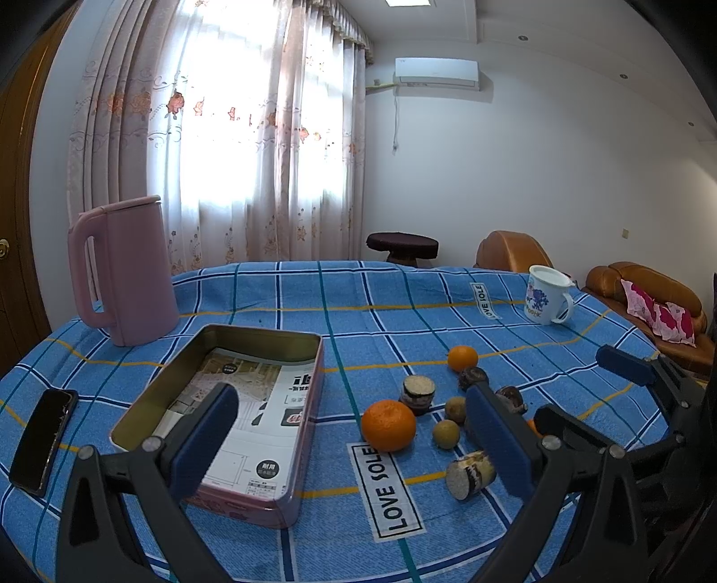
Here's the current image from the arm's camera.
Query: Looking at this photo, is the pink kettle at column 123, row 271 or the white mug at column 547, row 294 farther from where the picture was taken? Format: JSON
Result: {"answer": "white mug"}
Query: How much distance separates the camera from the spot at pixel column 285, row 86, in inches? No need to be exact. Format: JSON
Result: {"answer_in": 46}
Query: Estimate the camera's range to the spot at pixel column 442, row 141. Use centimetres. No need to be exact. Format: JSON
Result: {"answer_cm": 214}
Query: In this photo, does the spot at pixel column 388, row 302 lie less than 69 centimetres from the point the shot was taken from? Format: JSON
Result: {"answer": true}
